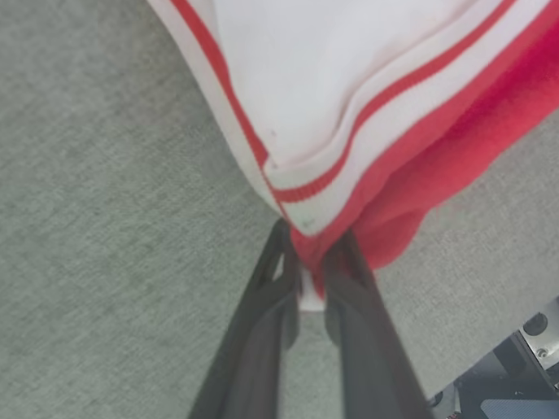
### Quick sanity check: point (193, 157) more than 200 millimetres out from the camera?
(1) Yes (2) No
2

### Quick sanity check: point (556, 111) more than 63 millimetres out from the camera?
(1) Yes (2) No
1

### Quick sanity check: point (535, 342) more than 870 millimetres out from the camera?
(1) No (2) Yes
1

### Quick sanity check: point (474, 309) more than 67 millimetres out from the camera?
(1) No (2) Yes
2

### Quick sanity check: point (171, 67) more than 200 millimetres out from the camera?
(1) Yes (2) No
2

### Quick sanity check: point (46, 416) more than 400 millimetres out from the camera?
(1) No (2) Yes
1

